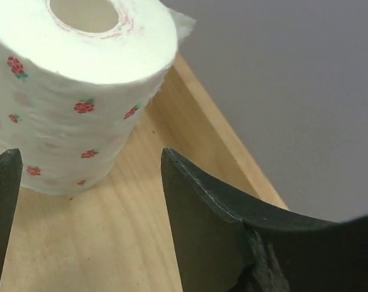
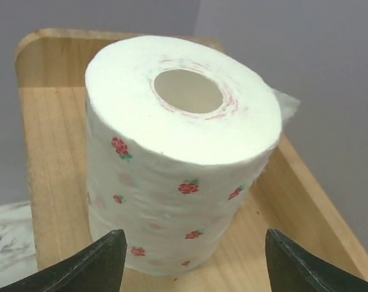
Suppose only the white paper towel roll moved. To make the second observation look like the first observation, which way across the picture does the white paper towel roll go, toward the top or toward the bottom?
Toward the top.

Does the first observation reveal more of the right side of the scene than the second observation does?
Yes.

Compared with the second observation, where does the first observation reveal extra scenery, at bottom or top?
Bottom.

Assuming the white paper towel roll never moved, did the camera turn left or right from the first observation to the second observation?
Left.

